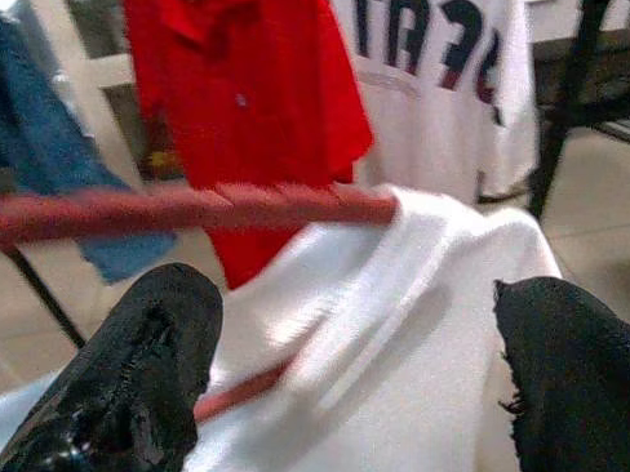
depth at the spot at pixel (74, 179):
0.559 metres
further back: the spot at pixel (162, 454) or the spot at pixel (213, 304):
the spot at pixel (213, 304)
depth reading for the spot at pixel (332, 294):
0.142 metres
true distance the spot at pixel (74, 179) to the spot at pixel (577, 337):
0.573 metres
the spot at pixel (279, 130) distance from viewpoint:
0.631 metres
